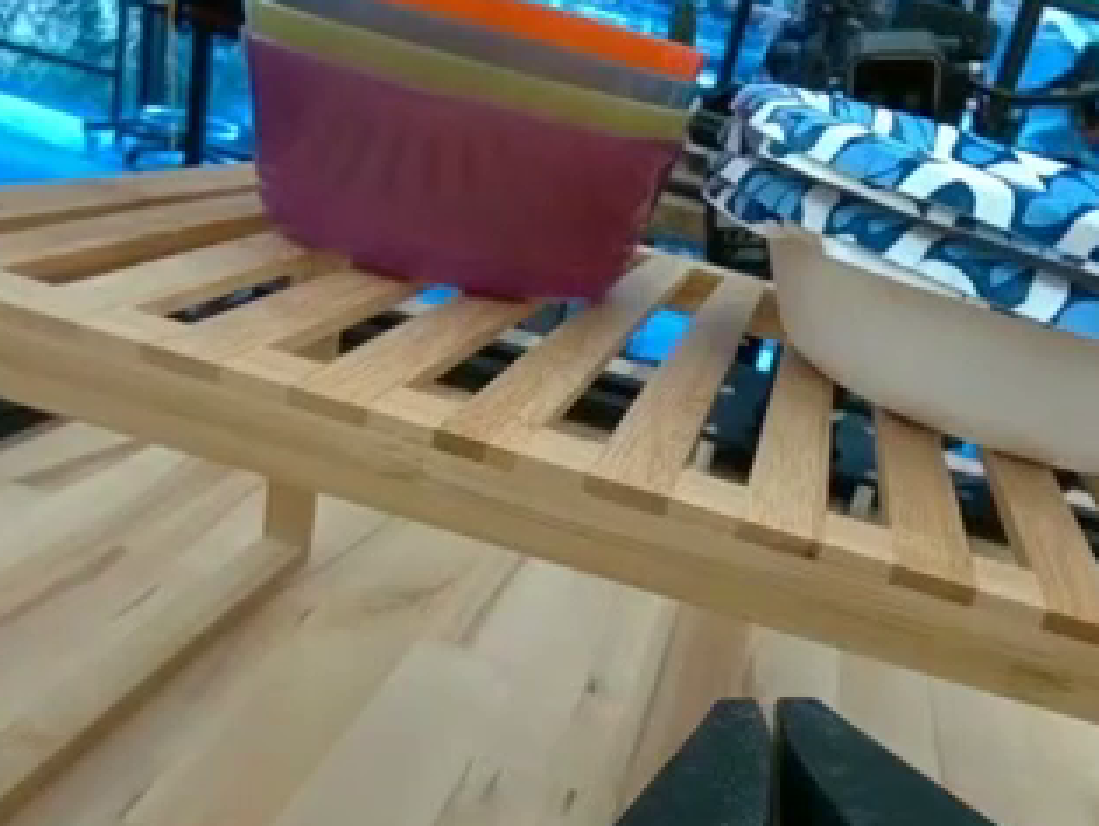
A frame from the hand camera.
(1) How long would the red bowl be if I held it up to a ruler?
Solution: 0.098 m
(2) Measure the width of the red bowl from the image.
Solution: 0.045 m
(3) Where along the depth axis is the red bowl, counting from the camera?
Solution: 0.273 m
